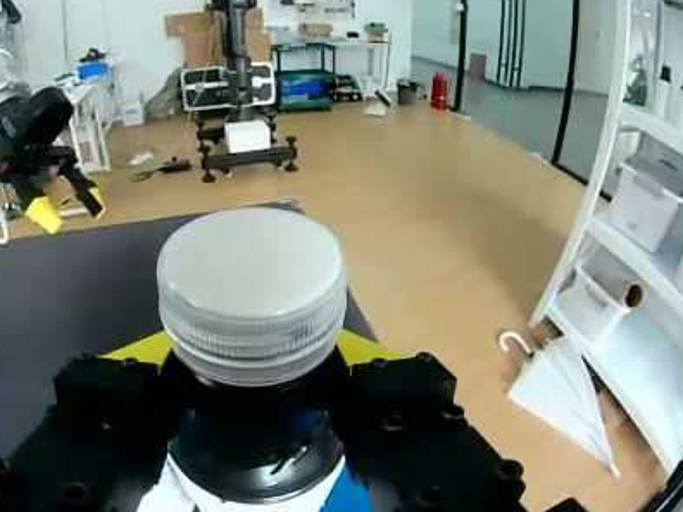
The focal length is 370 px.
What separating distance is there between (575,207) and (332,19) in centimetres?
355.2

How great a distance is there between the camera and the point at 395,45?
174.98 inches

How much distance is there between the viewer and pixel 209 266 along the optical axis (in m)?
0.07

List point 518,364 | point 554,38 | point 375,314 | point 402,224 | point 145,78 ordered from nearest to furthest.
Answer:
point 518,364 < point 375,314 < point 402,224 < point 554,38 < point 145,78

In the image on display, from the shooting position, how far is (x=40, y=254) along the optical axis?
0.51 m

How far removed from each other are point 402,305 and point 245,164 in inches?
59.06

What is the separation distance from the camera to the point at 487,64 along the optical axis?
3.46 meters

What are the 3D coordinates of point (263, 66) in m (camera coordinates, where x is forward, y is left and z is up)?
(3.192, 0.729, 1.867)

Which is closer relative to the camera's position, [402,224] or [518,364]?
[518,364]

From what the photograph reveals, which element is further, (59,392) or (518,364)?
(518,364)

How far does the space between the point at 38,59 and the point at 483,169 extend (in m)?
4.78

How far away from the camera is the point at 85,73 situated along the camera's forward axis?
2.15 m

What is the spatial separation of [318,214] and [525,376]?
4.877 ft

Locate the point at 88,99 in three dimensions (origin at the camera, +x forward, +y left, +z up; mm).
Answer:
(2045, 1852, 1135)

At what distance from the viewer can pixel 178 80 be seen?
3.38 m

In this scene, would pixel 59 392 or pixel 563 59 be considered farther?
pixel 563 59

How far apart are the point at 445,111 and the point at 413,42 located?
129.4cm

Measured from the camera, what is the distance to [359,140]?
316.6 cm

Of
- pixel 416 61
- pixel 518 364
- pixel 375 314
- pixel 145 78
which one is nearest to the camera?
pixel 518 364

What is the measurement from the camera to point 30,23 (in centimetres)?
226.6

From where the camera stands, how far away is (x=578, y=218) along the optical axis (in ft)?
3.83

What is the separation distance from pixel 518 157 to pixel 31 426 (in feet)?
11.94

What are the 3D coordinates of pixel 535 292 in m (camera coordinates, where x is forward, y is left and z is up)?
(1.703, -1.014, -0.219)
